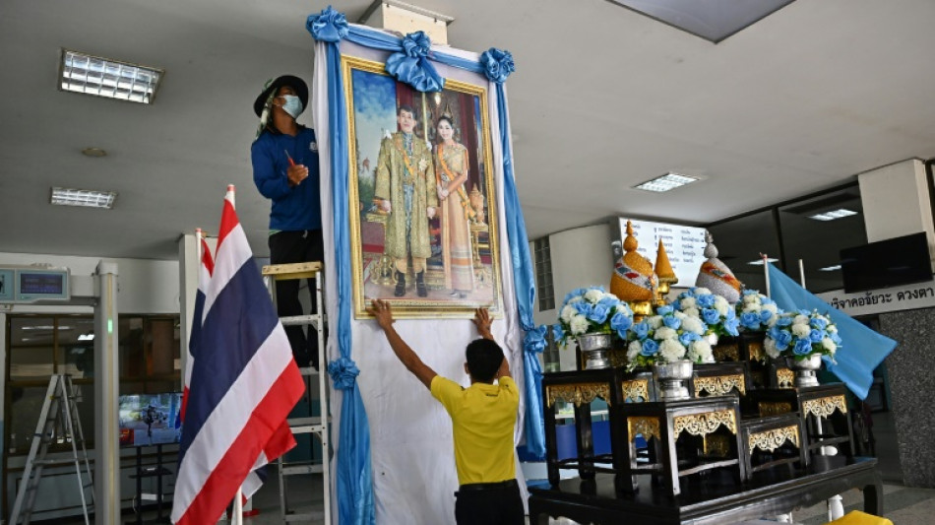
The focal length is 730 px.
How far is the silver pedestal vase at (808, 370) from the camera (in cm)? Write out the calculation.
Edge pixels: (806, 356), (806, 387)
Real size ≈ 17.4 cm
Size in the image = 387 − 356 = 31 px
Depth = focal length × real size / size in the image = 730 × 17.4 / 31 = 409.7 cm
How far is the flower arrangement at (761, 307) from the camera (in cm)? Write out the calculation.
Edge pixels: (735, 310), (782, 310)
Real size ≈ 26.7 cm
Size in the image = 782 − 735 = 47 px
Depth = focal length × real size / size in the image = 730 × 26.7 / 47 = 414.7 cm
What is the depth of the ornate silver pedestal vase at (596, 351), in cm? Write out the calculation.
Edge pixels: (594, 332), (594, 369)
Real size ≈ 18.1 cm
Size in the image = 369 − 332 = 37 px
Depth = focal length × real size / size in the image = 730 × 18.1 / 37 = 357.1 cm
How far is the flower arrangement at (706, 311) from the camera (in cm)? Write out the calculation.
Edge pixels: (678, 295), (739, 334)
Real size ≈ 37.5 cm
Size in the image = √((739 − 678)² + (334 − 295)²) = 72 px
Depth = focal length × real size / size in the image = 730 × 37.5 / 72 = 380.2 cm
